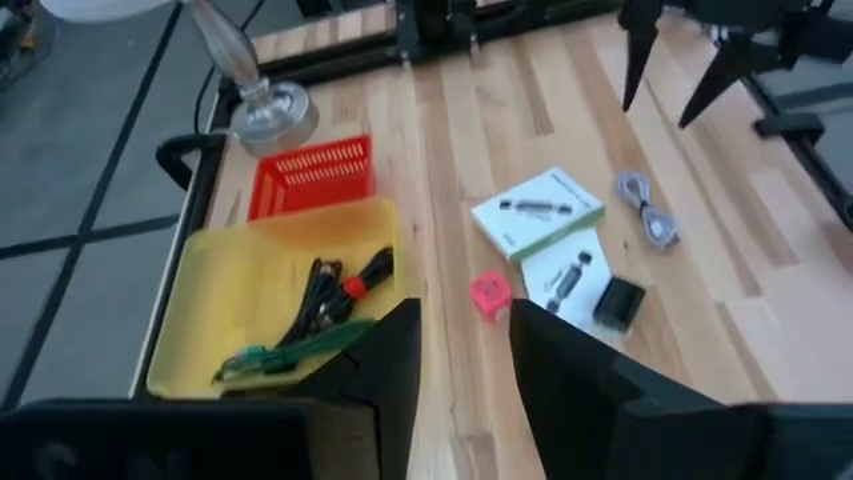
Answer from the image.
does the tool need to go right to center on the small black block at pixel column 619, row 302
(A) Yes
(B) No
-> A
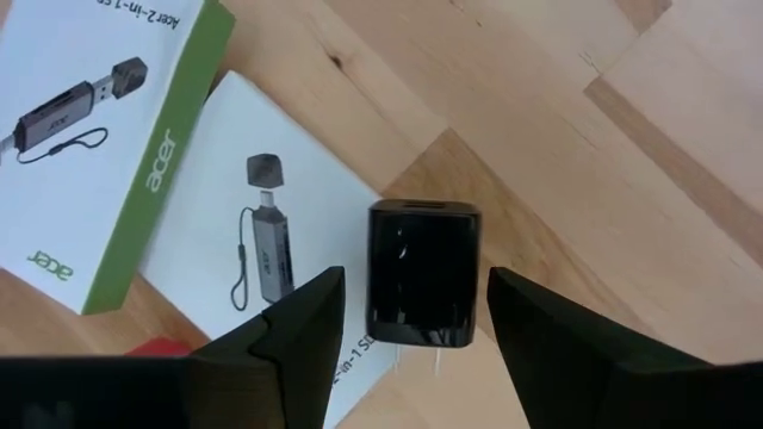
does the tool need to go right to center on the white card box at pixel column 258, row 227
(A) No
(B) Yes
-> A
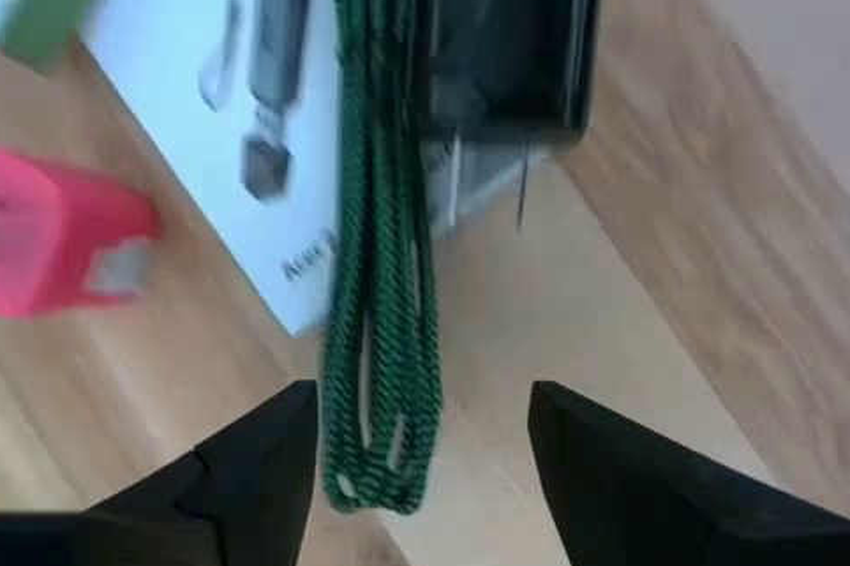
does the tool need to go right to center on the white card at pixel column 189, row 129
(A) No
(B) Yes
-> A
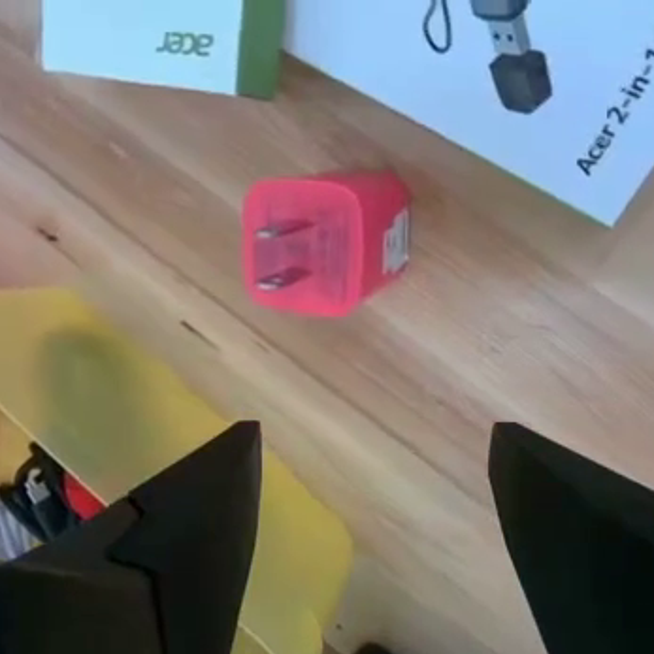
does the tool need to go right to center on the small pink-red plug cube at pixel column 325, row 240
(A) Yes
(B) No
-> B
